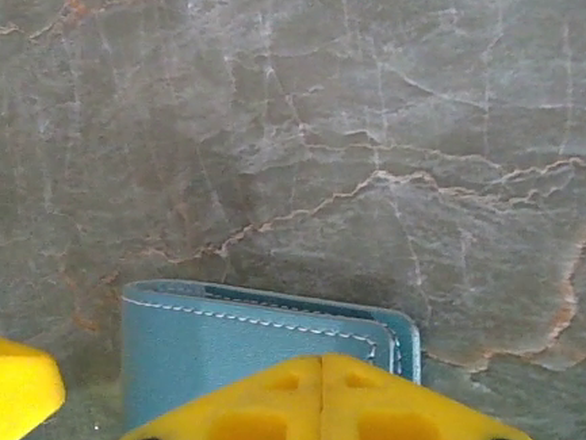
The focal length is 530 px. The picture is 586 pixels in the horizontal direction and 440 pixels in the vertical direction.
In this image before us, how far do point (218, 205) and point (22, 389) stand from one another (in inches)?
3.11

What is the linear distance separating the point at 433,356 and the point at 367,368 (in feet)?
0.094

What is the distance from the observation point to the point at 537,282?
0.095 meters

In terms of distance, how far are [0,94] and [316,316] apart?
16.0cm

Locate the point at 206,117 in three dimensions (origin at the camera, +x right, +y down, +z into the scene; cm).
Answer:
(-2.3, -2.7, 14.0)

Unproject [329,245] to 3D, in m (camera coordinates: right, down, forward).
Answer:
(0.008, 0.006, 0.120)

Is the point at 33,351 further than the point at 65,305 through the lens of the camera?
No

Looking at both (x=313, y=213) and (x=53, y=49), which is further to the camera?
(x=53, y=49)

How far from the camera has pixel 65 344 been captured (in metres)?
0.183

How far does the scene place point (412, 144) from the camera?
107 mm

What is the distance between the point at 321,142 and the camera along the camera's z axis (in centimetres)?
12.0

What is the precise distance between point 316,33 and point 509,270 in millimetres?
66

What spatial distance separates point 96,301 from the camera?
0.565 feet

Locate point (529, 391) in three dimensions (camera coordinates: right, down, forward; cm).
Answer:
(4.4, 3.2, 9.7)

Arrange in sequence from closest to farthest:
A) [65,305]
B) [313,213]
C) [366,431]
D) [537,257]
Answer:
[366,431] < [537,257] < [313,213] < [65,305]

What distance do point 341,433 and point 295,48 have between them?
3.40 inches

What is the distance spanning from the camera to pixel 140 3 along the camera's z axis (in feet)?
0.499

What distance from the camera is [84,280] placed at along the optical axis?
0.175m

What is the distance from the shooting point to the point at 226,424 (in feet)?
0.243

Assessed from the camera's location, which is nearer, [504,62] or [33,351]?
[504,62]

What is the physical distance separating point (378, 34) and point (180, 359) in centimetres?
8.5

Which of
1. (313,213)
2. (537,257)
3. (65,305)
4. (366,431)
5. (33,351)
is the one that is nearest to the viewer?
(366,431)

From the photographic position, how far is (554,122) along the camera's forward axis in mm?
91
